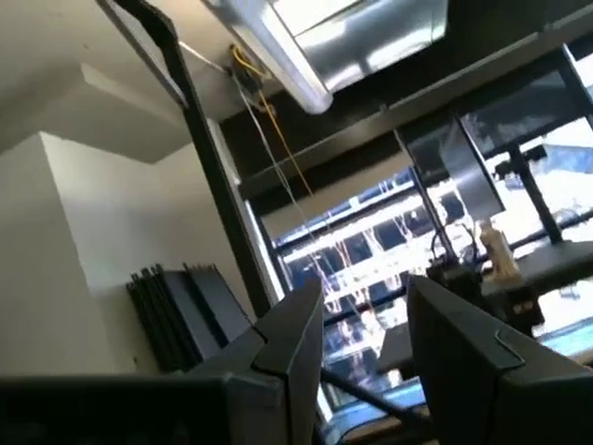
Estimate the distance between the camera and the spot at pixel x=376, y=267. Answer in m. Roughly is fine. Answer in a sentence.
I'd say 3.7 m.

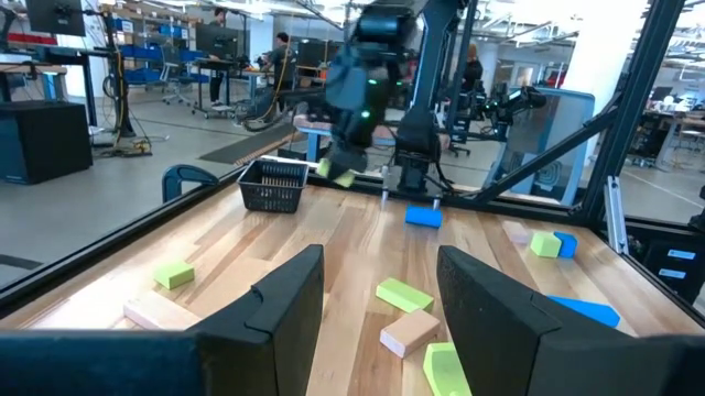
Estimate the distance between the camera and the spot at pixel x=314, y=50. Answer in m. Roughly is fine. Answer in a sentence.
I'd say 4.0 m.

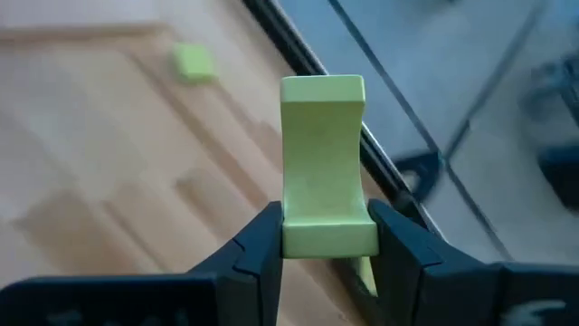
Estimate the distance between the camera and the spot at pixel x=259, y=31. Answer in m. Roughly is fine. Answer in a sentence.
I'd say 0.3 m.

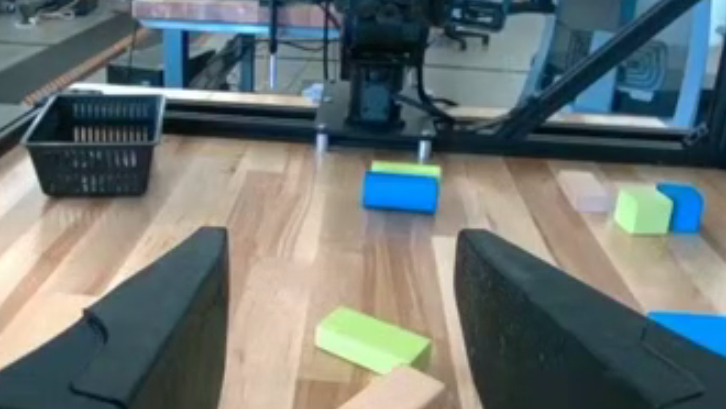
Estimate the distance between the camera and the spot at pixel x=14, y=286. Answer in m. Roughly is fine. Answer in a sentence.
I'd say 0.5 m.

